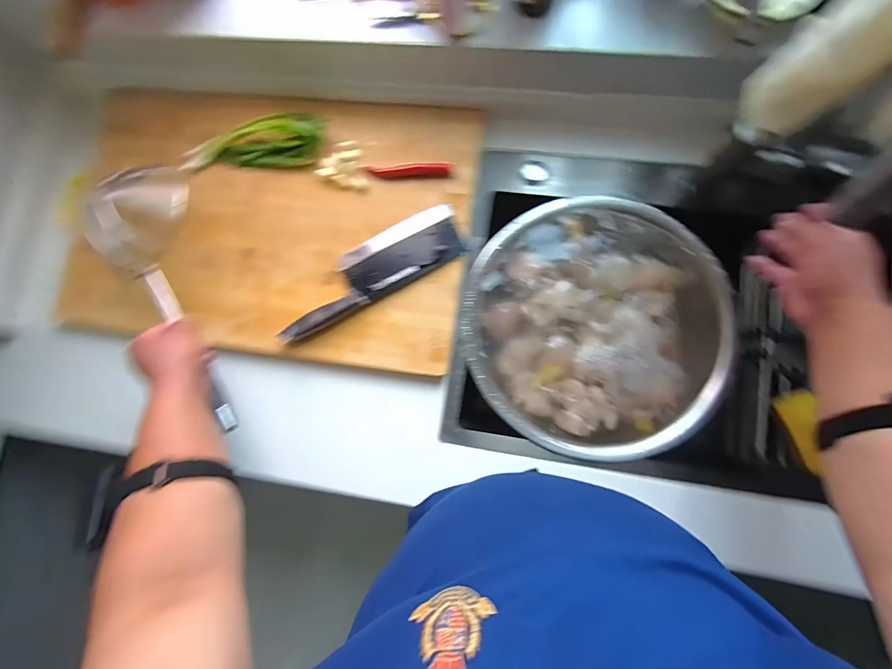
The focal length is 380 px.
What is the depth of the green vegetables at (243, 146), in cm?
58.1
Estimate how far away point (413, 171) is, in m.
0.555
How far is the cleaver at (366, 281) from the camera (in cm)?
55.0
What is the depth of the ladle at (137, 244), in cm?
49.7
